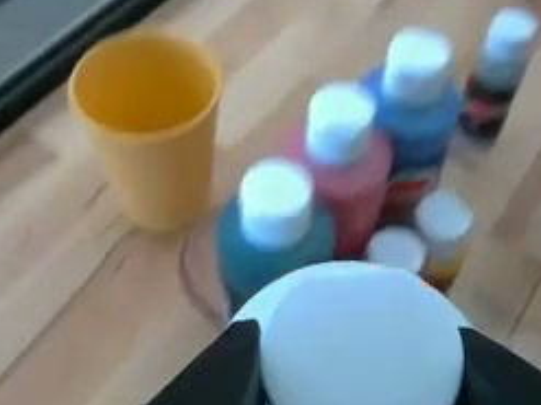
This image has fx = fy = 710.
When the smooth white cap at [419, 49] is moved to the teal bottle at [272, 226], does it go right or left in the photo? left
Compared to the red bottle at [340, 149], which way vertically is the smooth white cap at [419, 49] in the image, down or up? up
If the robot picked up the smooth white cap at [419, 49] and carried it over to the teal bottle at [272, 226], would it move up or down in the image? down
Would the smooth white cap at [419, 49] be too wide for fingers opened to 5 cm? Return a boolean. false
